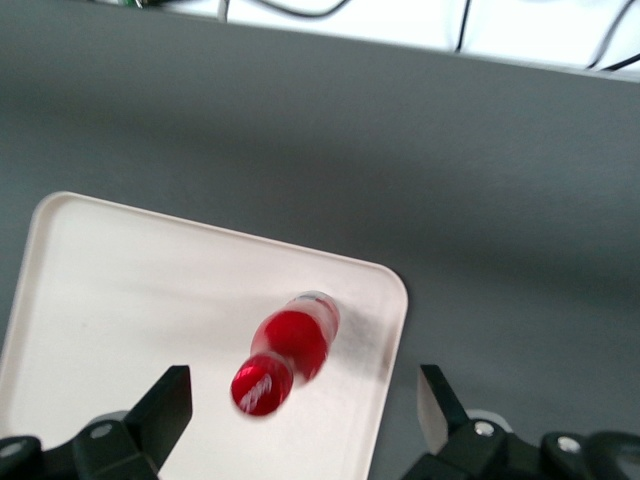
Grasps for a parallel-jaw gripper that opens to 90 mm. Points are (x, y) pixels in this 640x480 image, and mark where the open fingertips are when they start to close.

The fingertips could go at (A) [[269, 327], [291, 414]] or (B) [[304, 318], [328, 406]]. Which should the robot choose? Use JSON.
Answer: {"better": "A", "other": "misses"}

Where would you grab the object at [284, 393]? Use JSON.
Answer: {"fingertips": [[235, 346], [306, 399]]}

